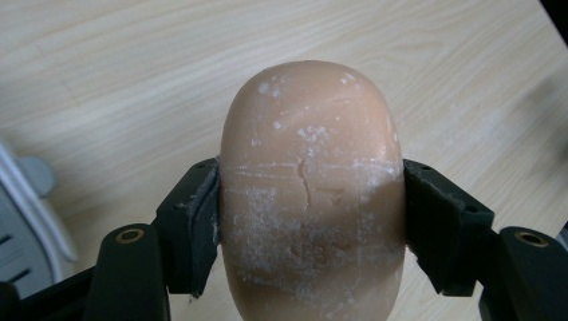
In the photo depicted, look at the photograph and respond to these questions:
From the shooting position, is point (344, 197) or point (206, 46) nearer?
point (344, 197)

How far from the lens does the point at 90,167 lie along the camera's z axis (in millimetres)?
170

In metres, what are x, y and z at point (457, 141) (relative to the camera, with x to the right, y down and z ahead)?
(0.170, -0.018, 0.279)

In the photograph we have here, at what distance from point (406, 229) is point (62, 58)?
0.693 feet

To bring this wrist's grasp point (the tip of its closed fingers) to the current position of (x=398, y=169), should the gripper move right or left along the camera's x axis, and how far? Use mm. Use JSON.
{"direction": "right", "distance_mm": 24}

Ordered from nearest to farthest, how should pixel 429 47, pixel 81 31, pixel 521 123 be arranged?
pixel 81 31 → pixel 429 47 → pixel 521 123

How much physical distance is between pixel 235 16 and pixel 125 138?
0.402ft

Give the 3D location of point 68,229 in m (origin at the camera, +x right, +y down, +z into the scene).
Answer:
(-0.119, 0.039, 0.161)

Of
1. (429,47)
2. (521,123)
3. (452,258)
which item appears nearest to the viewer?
(452,258)

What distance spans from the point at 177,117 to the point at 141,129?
0.078 feet

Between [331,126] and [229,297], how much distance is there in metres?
0.148

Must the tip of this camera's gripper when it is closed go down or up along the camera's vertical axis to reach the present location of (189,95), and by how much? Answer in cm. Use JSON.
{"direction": "up", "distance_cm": 5.1}

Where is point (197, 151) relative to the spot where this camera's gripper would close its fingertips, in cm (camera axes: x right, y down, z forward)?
(-6.7, -1.2, 8.0)

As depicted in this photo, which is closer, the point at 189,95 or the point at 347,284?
the point at 347,284

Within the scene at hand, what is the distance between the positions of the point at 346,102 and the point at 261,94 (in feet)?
0.081

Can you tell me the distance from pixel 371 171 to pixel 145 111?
0.159m

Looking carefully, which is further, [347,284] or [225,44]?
[225,44]

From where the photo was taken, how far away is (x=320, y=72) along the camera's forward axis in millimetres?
88

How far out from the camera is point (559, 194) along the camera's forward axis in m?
0.319

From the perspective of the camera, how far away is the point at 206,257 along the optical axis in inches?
3.10

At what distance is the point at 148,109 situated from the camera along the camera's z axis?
187 millimetres

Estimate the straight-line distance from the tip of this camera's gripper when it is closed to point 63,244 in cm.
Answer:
11.8

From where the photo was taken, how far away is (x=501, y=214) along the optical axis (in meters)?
0.282

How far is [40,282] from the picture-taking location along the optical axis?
0.409ft

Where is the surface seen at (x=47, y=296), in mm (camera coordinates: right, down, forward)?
(-50, 29, 61)

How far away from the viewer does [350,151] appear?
8.0 centimetres

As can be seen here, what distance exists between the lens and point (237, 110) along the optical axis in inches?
3.45
